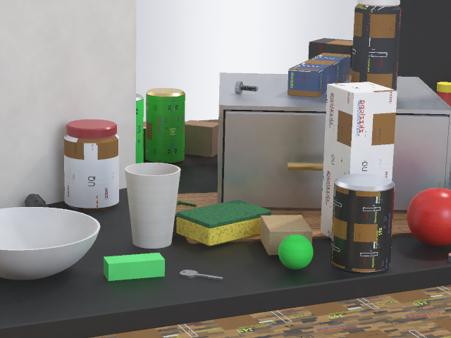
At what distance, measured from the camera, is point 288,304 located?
1.320m

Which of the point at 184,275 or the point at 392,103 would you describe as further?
the point at 392,103

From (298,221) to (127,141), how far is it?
0.379 m

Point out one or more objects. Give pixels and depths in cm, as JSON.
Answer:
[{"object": "box", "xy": [318, 74], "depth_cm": 166.0}]

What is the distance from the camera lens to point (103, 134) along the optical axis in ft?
5.207

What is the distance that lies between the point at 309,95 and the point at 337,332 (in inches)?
73.20

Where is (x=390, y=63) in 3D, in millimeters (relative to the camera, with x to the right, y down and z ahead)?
(247, -158, 1687)

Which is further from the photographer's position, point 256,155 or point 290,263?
point 256,155

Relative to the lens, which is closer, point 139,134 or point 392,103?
point 392,103

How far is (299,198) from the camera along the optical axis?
1610mm

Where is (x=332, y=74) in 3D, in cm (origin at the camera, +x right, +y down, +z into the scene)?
(16.6, -14.7, 174.1)

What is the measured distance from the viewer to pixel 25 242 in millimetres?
1412

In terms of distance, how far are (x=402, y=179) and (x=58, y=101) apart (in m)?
0.506

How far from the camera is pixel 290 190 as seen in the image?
5.274 ft

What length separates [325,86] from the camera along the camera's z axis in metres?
1.704

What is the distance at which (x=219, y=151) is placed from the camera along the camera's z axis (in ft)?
5.267

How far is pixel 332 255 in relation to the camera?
1.388 metres

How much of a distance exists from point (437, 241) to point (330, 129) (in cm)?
20.1
